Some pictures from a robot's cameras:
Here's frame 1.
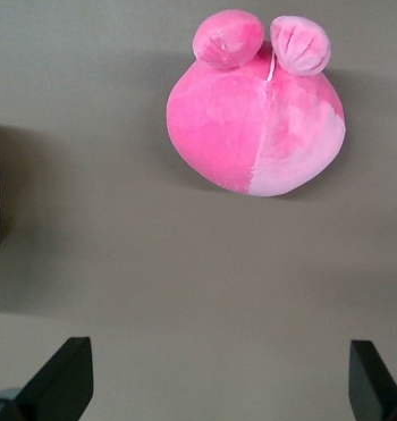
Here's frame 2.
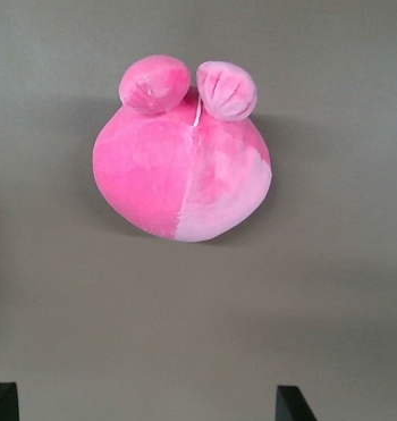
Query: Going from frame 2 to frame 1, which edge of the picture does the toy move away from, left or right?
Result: left
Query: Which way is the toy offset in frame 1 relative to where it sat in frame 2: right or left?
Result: right
